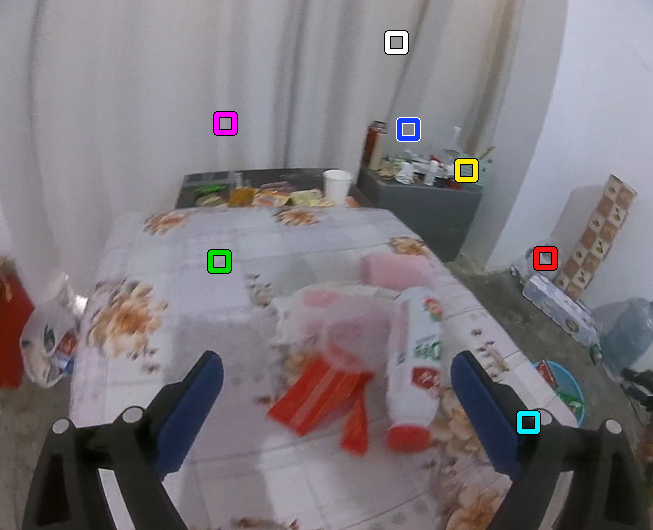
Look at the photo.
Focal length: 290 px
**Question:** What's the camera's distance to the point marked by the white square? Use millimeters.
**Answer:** 935

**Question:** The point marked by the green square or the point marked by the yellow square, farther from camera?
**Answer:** point marked by the yellow square

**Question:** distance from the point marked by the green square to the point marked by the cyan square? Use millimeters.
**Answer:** 462

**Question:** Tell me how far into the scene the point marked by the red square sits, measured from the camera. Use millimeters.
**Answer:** 1352

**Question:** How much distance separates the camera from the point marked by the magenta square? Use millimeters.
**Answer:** 881

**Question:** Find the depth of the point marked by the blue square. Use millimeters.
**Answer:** 1225

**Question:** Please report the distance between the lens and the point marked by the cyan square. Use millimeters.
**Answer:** 58

